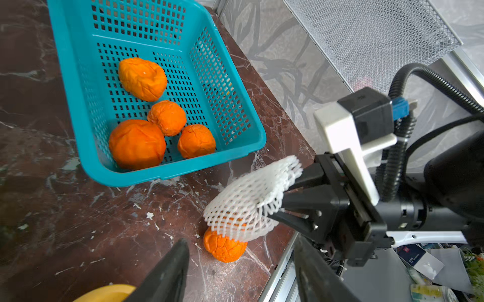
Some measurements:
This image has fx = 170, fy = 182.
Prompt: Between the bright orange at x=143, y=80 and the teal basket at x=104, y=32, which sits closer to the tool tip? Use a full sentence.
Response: Of the bright orange at x=143, y=80 and the teal basket, the fingers are closer to the bright orange.

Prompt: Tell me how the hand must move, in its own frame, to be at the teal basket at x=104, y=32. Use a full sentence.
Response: The gripper should go 0.261 m to the left, 0.132 m up and 0.325 m forward.

